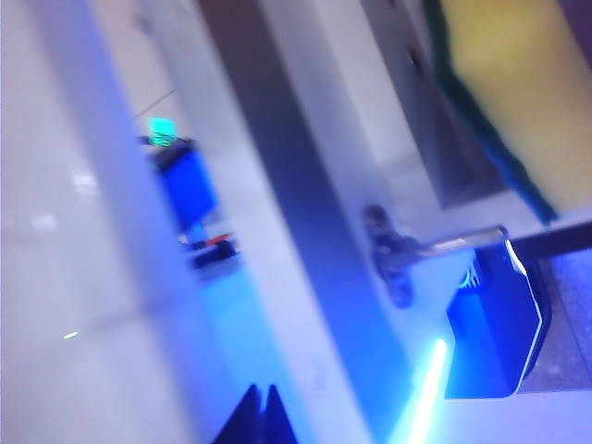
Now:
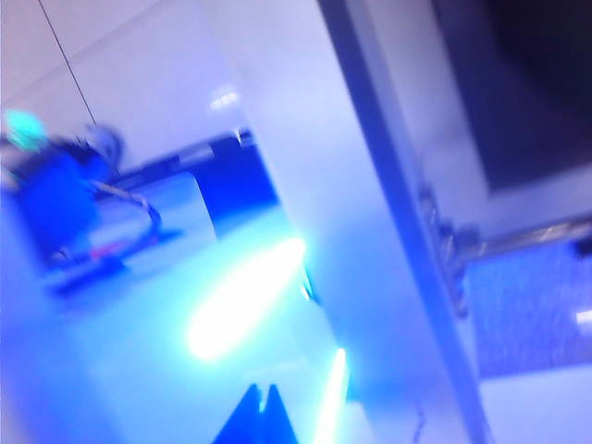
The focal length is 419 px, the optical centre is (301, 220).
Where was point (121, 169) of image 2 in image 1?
hidden
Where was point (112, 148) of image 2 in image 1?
hidden
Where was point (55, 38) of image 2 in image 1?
hidden
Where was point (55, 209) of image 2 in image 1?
[183, 193]
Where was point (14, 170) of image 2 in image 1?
[153, 161]
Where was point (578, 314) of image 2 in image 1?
out of view
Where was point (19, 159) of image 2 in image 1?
[157, 152]
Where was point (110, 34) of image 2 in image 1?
hidden
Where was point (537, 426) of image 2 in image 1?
out of view
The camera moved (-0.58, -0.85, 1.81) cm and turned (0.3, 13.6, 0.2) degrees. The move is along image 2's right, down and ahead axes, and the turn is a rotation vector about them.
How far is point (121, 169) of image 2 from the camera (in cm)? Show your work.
In image 1: hidden, so can't triangulate
Depth ≈ 94.1 cm
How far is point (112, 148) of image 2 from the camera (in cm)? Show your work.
In image 1: hidden, so can't triangulate
Depth ≈ 92.6 cm
